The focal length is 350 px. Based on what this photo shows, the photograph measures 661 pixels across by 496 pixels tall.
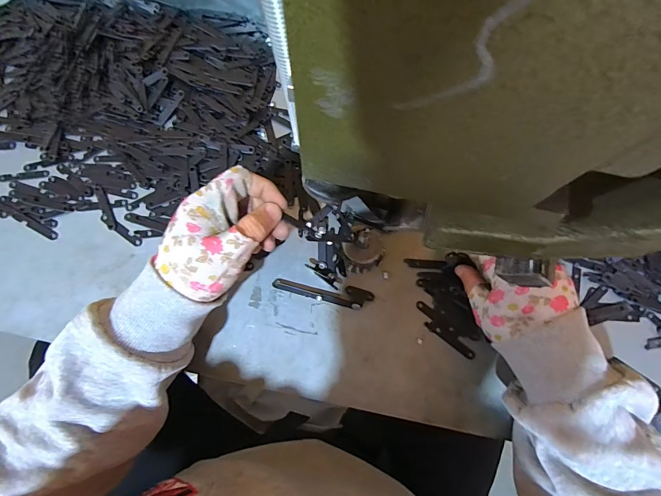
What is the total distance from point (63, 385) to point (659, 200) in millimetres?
335

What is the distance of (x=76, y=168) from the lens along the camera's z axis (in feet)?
1.229

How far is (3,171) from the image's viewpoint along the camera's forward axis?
1.226 ft

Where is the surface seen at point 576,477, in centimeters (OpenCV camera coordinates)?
(17.5, 16.3, 25.0)

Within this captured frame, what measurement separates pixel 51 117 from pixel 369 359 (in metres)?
0.419

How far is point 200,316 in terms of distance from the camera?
0.275 meters

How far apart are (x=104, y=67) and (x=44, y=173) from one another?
13.3cm

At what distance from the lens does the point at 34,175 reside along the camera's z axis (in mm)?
372

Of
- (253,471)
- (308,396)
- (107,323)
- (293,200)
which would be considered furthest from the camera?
(293,200)

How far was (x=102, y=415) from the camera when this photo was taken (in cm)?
25.5

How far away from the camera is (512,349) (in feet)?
0.904

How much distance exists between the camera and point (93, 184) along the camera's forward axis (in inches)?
14.52

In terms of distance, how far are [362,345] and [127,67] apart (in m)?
0.392

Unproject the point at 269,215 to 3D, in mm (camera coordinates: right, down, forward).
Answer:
(-46, -24, 269)

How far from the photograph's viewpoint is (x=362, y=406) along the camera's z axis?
0.331 metres

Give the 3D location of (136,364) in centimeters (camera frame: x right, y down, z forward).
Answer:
(-13.4, 8.1, 24.5)

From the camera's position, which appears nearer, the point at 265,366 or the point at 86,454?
the point at 86,454

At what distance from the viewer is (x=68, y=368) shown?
24.3cm

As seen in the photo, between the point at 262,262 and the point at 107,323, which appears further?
the point at 262,262

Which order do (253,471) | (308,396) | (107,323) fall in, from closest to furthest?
(107,323)
(253,471)
(308,396)

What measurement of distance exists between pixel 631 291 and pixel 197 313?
408 mm

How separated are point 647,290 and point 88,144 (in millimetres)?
599

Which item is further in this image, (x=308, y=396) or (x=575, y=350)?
(x=308, y=396)
